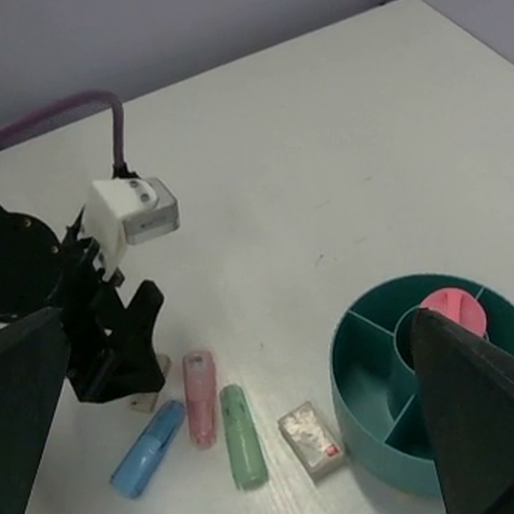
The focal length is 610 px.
Question: How far should the end effector advance along its axis to be level with the green capsule at (250, 469) (m)? Answer in JSON.
Answer: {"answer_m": 0.087}

